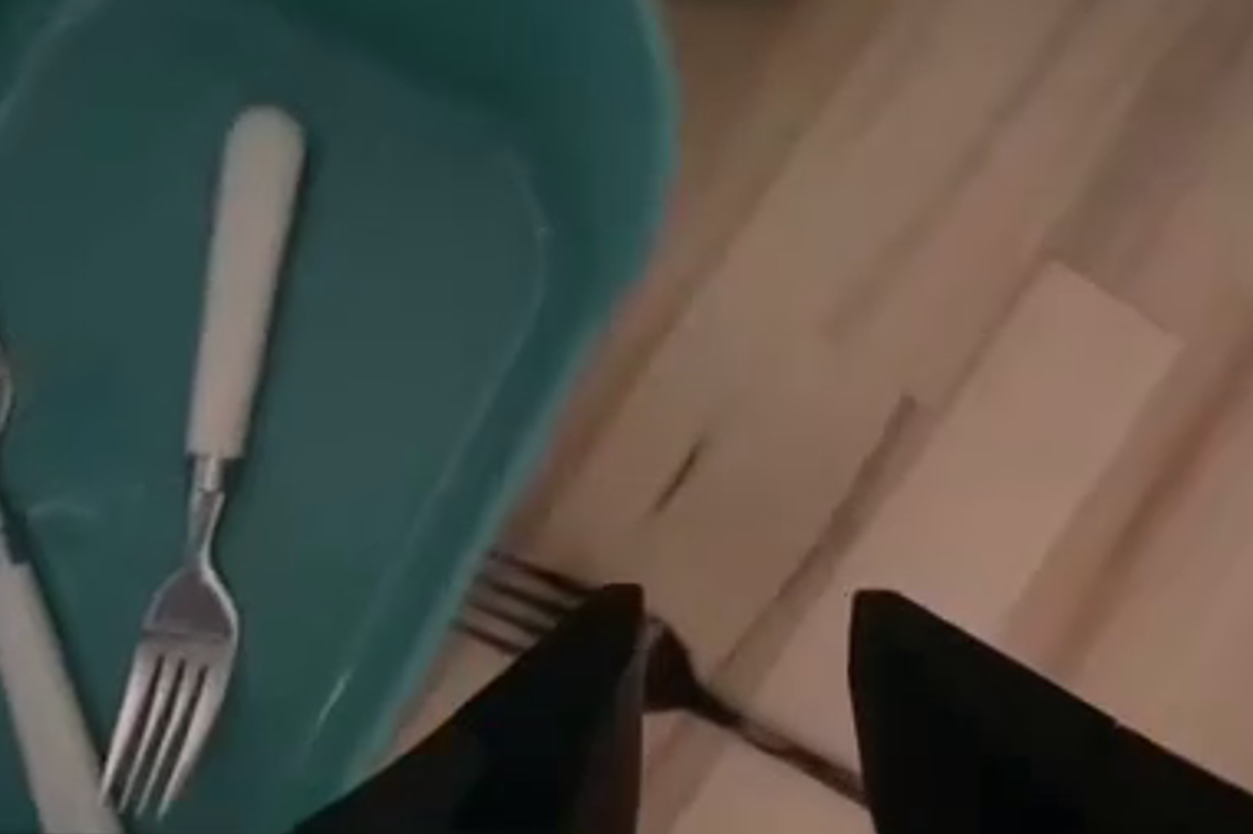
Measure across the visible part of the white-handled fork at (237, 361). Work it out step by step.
Physical span ≈ 17.3 cm
Opposite edges: (151, 813), (285, 114)
Span in pixels = √((285 − 151)² + (813 − 114)²) = 712 px
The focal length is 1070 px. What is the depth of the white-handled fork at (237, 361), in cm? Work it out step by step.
Depth = focal length × physical span ÷ span in pixels = 1070 × 17.3 ÷ 712 = 26.0 cm
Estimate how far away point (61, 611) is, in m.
0.26
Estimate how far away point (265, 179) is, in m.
0.26
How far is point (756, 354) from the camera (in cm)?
27.1
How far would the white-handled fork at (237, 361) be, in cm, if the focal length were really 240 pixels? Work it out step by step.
Depth = focal length × physical span ÷ span in pixels = 240 × 17.3 ÷ 712 = 5.8 cm
